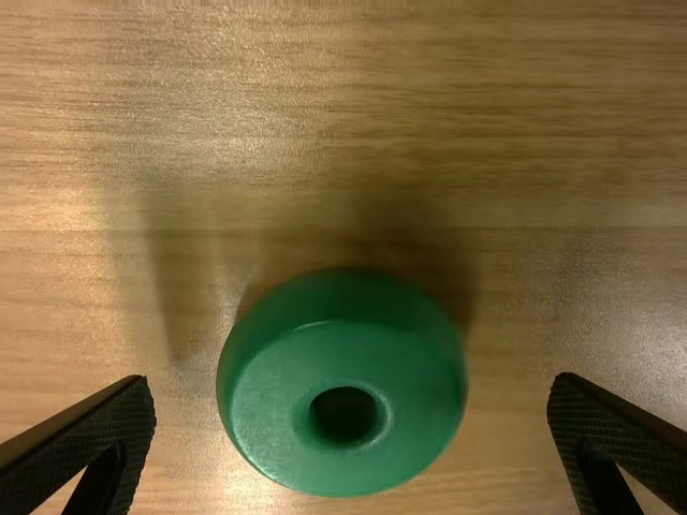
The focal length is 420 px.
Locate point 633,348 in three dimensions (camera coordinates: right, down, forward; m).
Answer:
(0.076, 0.025, 0.110)

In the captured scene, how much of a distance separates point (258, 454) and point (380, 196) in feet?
0.206

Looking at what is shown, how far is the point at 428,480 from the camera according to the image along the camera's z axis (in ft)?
0.418

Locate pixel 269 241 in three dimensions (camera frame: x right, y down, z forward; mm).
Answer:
(-17, -3, 93)

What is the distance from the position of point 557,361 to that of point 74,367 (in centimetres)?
12.5

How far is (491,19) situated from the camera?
76 millimetres

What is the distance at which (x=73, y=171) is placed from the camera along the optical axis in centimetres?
8.5

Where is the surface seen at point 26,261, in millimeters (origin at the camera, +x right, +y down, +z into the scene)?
(-71, 1, 92)

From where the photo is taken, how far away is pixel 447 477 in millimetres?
128

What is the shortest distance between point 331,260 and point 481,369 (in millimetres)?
51

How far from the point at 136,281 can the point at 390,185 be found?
0.201 feet

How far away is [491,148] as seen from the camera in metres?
0.086

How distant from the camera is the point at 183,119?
81 mm

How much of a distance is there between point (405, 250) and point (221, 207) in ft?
0.135

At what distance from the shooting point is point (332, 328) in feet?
0.266

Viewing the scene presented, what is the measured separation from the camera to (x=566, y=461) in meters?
0.077

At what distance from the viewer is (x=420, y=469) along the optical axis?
98mm

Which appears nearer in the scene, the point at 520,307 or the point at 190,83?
the point at 190,83

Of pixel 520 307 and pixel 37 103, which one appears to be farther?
pixel 520 307
